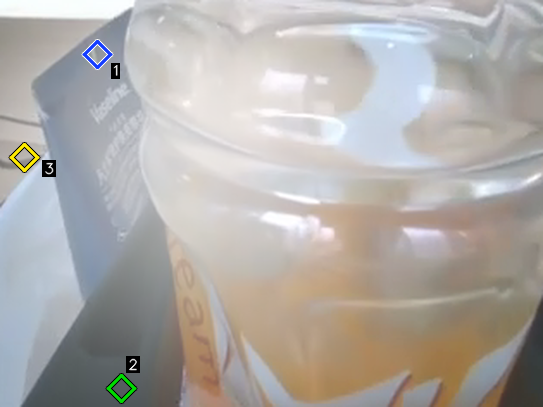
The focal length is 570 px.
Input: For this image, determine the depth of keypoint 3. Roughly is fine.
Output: about 564 millimeters
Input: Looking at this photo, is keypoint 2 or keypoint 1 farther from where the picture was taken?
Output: keypoint 1
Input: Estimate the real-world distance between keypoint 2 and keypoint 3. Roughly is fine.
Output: about 544 millimeters
